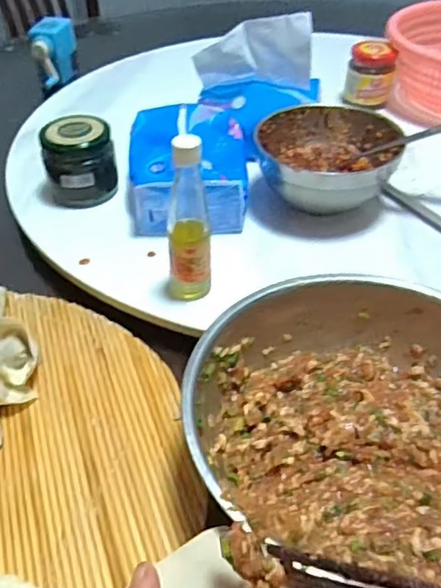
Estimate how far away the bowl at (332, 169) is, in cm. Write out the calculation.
Edges: (257, 151), (404, 151)
Physical span ≈ 14.7 cm
Apparent span = 404 − 257 = 147 px
Focal length ≈ 560 px
Depth = focal length × physical span ÷ apparent span = 560 × 14.7 ÷ 147 = 56.0 cm
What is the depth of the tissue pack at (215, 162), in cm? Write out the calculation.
Edges: (163, 106), (163, 236)
Physical span ≈ 12.8 cm
Apparent span = 236 − 106 = 130 px
Depth = focal length × physical span ÷ apparent span = 560 × 12.8 ÷ 130 = 55.1 cm
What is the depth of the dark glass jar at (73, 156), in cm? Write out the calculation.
Edges: (78, 115), (78, 208)
Physical span ≈ 9.5 cm
Apparent span = 208 − 115 = 93 px
Depth = focal length × physical span ÷ apparent span = 560 × 9.5 ÷ 93 = 57.2 cm
